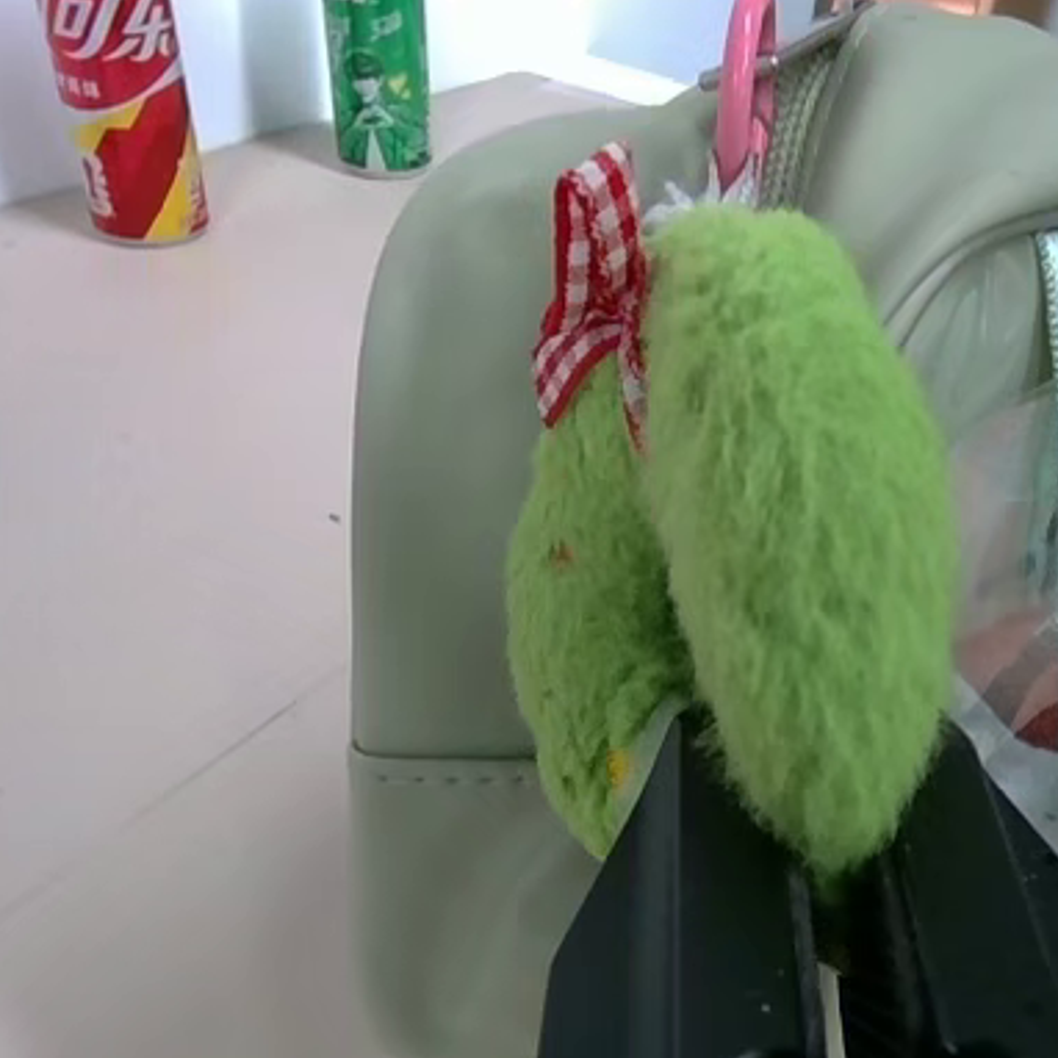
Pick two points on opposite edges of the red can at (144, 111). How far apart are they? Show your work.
True span ≈ 5.0 cm
Opposite edges: (74, 123), (185, 104)
Span in the image = √((185 - 74)² + (123 - 104)²) = 113 px
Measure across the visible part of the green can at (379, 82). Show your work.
True span ≈ 5.4 cm
Opposite edges: (330, 84), (427, 81)
Span in the image = √((427 - 330)² + (84 - 81)²) = 97 px
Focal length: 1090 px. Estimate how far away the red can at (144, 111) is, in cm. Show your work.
Depth = focal length × true span / span in the image = 1090 × 5.0 / 113 = 48.2 cm
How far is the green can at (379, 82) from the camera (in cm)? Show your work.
Depth = focal length × true span / span in the image = 1090 × 5.4 / 97 = 60.7 cm
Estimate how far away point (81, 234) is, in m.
0.537
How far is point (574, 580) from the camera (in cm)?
9.5
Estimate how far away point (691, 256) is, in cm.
7.5
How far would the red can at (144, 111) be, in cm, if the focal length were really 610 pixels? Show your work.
Depth = focal length × true span / span in the image = 610 × 5.0 / 113 = 27.0 cm
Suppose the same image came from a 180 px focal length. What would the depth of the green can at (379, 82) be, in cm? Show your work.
Depth = focal length × true span / span in the image = 180 × 5.4 / 97 = 10.0 cm
